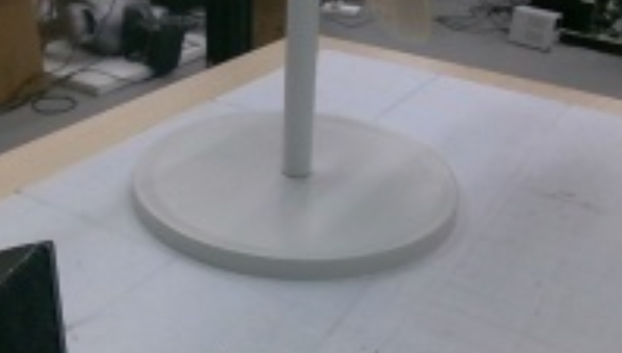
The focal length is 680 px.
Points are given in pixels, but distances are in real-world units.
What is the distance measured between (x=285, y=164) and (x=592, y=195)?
0.216m

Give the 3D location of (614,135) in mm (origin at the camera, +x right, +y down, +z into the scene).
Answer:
(255, -33, 582)

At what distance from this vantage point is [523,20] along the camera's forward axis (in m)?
3.304

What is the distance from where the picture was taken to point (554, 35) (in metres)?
3.280

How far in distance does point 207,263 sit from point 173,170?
9.2cm

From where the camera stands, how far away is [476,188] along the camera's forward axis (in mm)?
473

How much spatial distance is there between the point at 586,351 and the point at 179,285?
20.6 cm

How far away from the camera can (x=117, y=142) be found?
20.33 inches

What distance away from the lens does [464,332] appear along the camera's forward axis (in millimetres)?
331

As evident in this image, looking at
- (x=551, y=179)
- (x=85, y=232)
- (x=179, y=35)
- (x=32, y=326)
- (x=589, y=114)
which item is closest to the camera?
(x=32, y=326)

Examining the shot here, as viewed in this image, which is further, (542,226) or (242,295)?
(542,226)

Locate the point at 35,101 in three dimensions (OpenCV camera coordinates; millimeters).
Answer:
(-919, -247, 2273)

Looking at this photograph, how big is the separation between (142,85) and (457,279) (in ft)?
7.374

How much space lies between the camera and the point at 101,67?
2602 mm

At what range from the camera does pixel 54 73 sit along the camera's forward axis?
2.494m

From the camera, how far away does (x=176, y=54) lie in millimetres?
2623

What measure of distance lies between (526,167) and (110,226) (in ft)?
0.997

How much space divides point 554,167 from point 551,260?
14.0 cm

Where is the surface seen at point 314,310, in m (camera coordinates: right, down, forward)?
(0.001, 0.068, 0.339)

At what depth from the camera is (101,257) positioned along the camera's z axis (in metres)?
0.368

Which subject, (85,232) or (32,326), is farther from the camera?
(85,232)

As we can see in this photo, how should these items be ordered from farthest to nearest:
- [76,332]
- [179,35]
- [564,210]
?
[179,35] → [564,210] → [76,332]
